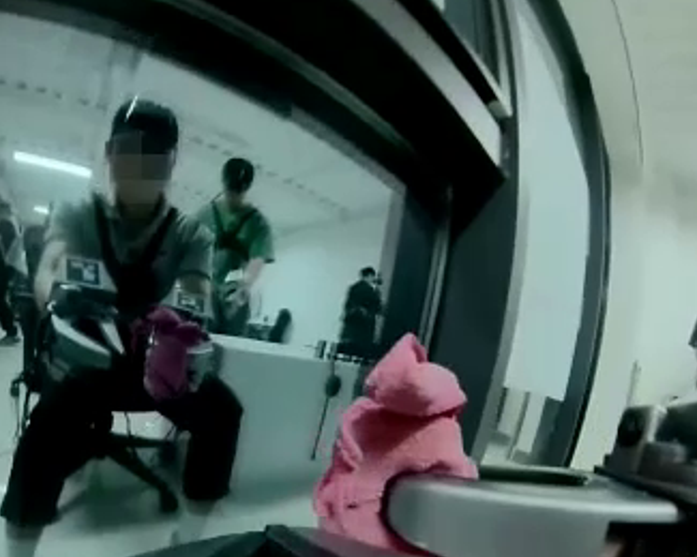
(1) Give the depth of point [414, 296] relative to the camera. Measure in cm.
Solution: The distance between the lens and point [414, 296] is 50.1 centimetres.
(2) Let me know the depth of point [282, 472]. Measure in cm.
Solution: Relative to the camera, point [282, 472] sits at a depth of 109.6 centimetres.
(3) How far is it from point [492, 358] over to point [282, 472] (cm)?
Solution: A straight line from point [492, 358] to point [282, 472] would be 105.4 centimetres long.
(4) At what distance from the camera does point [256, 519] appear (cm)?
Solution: Point [256, 519] appears at a camera distance of 78.6 centimetres.
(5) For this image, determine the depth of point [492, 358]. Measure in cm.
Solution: The picture puts point [492, 358] at a depth of 39.9 centimetres.
